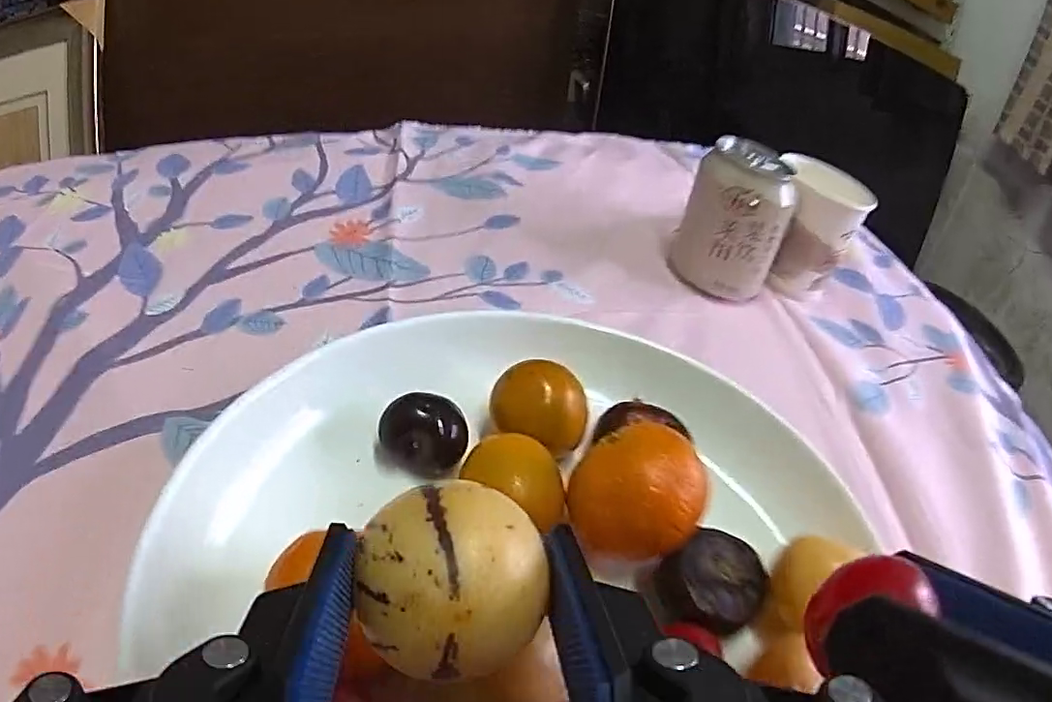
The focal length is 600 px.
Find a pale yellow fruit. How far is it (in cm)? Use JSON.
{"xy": [448, 563], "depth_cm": 10.0}
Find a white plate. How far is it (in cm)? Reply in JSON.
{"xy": [287, 462], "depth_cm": 20.4}
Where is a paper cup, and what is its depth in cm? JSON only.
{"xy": [835, 204], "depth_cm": 30.1}
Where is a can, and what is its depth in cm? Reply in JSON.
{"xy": [738, 213], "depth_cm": 30.4}
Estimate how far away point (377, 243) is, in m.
0.340
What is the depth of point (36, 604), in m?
0.166
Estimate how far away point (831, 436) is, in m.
0.267
